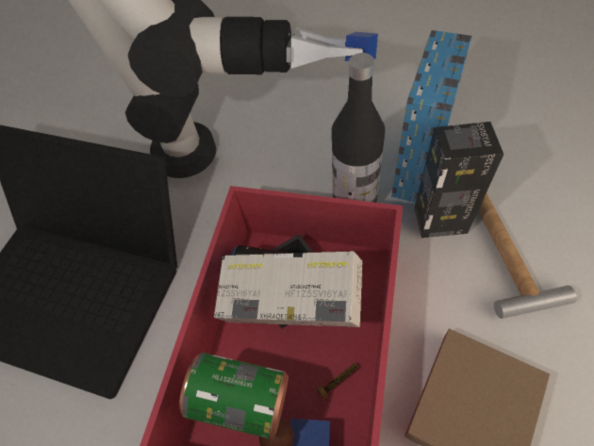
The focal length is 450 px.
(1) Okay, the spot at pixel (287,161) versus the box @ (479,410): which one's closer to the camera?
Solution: the box @ (479,410)
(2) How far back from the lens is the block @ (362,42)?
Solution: ~594mm
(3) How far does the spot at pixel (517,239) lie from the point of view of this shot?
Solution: ~738mm
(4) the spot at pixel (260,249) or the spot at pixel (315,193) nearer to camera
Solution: the spot at pixel (260,249)
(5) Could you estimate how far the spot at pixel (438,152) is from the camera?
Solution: ~610mm
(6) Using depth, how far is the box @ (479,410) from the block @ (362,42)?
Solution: ~495mm
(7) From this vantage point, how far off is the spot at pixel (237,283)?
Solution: ~582mm
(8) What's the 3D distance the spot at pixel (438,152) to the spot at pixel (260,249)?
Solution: ~281mm
